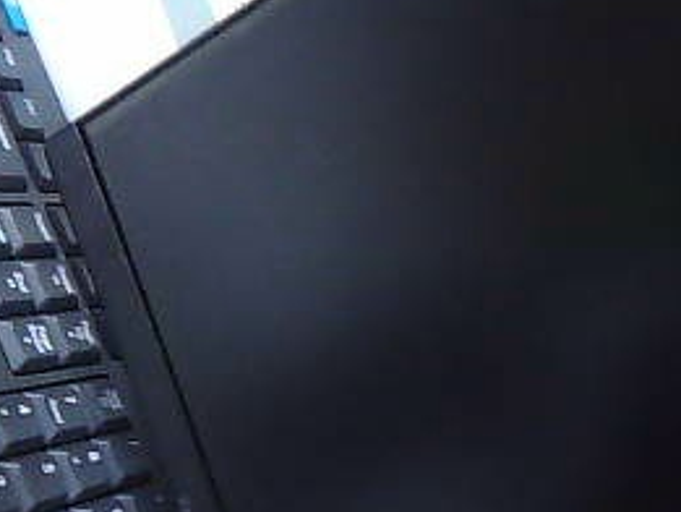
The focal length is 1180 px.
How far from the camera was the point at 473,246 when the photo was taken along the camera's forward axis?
271mm

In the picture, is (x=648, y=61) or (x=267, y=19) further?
(x=267, y=19)

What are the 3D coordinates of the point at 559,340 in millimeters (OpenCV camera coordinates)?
(48, 19, 259)

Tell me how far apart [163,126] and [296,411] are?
0.271 feet

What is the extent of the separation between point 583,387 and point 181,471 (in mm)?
118

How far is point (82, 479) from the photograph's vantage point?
36.9cm

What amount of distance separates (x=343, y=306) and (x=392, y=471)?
0.137 ft

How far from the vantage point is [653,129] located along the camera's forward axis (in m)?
0.250

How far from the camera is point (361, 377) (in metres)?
0.287

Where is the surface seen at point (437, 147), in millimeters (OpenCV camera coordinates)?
(22, -25, 277)

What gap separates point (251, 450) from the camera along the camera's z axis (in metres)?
0.305

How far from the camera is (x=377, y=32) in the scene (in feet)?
0.939

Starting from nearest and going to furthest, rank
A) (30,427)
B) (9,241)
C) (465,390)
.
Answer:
(465,390) → (30,427) → (9,241)

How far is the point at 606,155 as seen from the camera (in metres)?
0.255

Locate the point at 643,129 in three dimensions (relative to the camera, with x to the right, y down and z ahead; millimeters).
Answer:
(64, -27, 251)

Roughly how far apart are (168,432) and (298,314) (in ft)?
0.179

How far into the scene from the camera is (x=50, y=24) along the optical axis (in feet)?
1.517

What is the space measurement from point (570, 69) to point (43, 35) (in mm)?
261

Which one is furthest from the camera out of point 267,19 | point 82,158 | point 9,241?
point 9,241

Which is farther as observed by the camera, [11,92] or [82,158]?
[11,92]

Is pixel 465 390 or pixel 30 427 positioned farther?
pixel 30 427

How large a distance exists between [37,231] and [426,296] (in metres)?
0.178

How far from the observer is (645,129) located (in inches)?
9.87
